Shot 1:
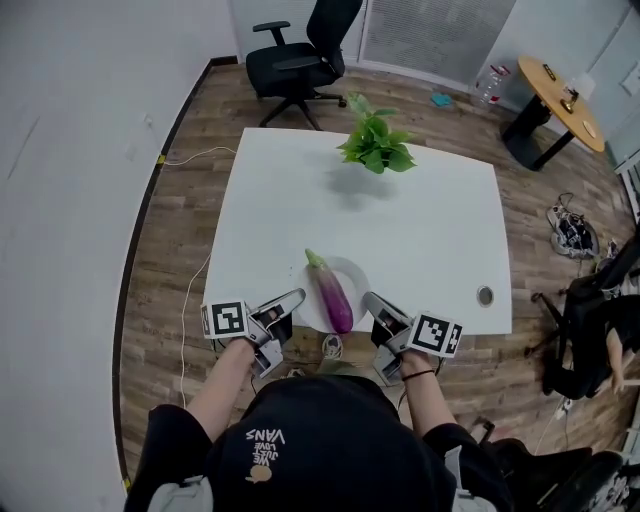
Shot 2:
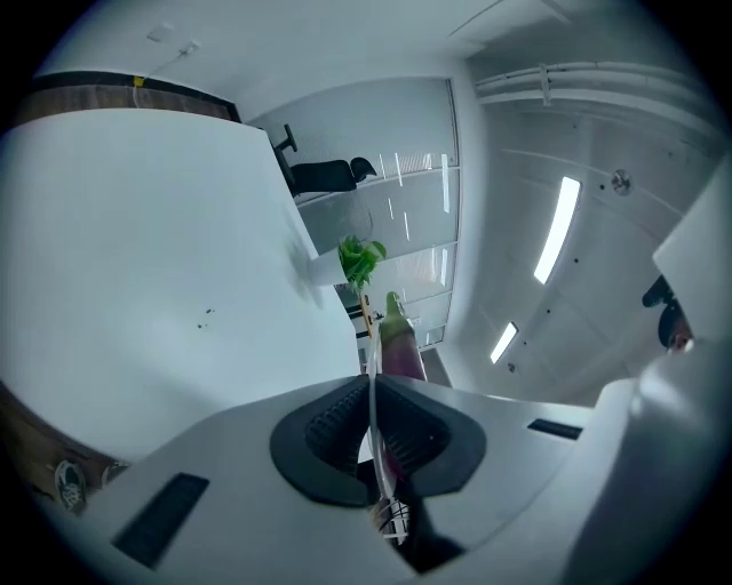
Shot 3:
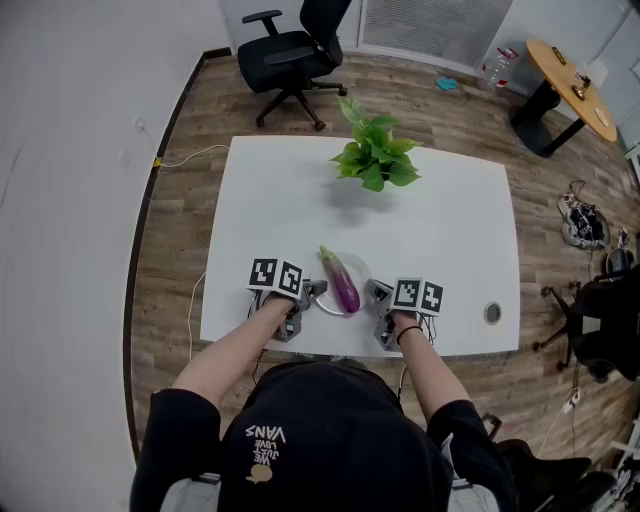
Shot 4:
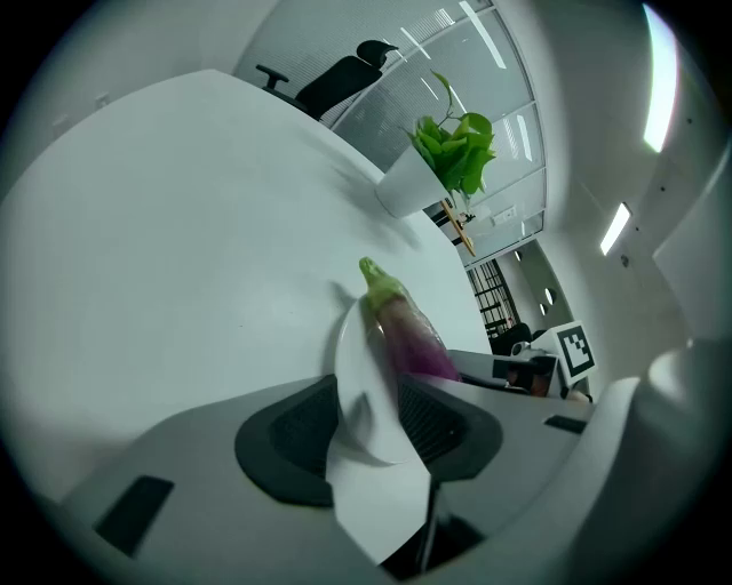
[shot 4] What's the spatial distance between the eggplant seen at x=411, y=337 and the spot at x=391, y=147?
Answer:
2.13 m
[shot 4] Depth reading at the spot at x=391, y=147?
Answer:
1.53 m
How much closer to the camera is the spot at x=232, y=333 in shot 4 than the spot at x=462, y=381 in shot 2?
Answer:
3.51 m
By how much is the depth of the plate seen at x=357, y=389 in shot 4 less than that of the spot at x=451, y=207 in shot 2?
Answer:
2.00 m
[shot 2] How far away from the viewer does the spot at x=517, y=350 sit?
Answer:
2.93 m
